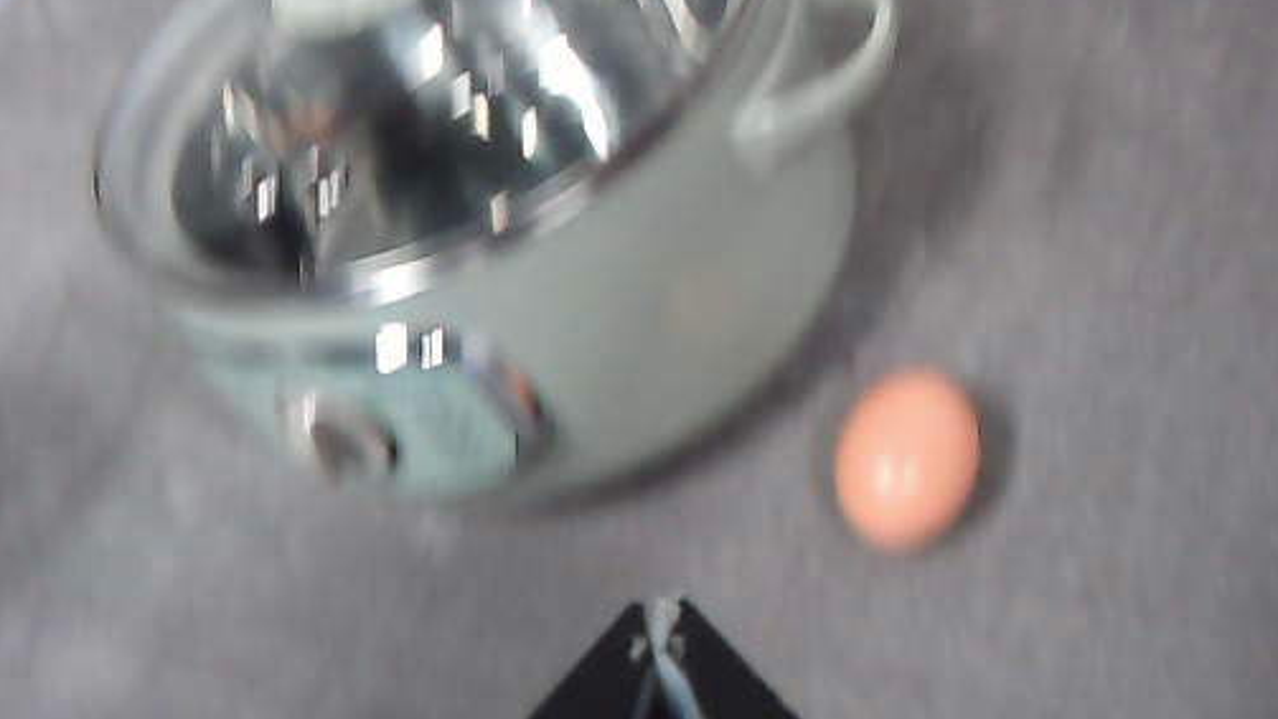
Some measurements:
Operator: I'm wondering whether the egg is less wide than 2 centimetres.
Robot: No
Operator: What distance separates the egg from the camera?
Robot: Approx. 34.2 centimetres
